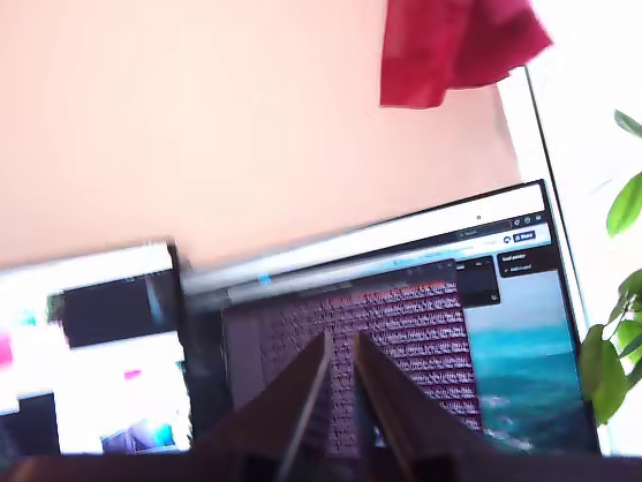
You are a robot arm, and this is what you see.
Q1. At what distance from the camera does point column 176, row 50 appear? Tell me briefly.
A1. Somewhere near 80.0 cm.

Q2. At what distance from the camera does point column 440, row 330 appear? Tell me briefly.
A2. Somewhere near 55.0 cm.

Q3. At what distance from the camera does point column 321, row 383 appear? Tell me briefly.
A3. Somewhere near 10.3 cm.

